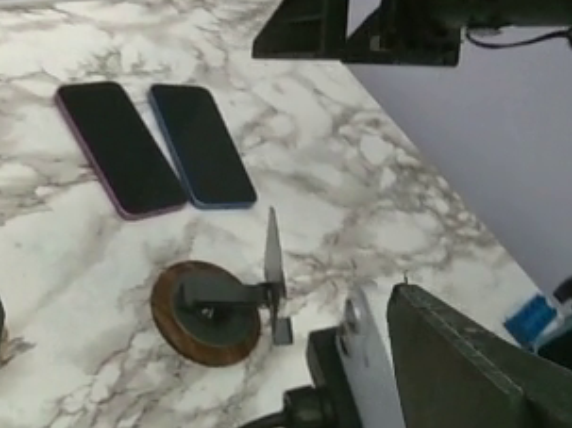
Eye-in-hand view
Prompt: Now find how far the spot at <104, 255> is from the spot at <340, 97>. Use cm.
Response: 41.9 centimeters or so.

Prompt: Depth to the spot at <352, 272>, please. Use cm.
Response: It's roughly 70.7 centimeters from the lens.

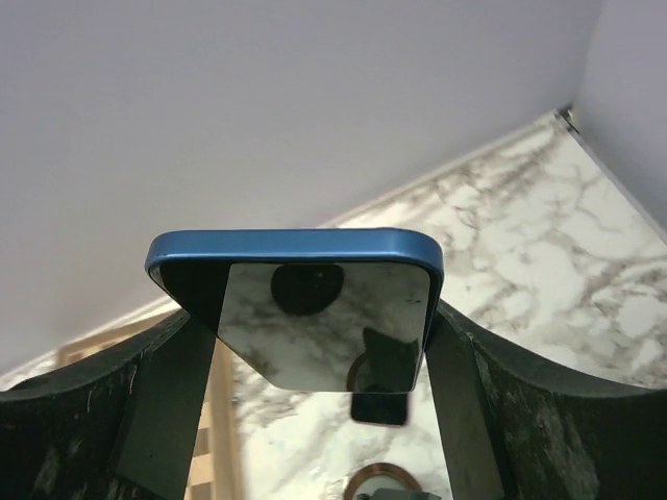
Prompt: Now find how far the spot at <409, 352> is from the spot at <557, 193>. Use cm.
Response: 48.8 centimeters or so.

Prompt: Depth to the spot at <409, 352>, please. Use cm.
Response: It's roughly 13.5 centimeters from the lens.

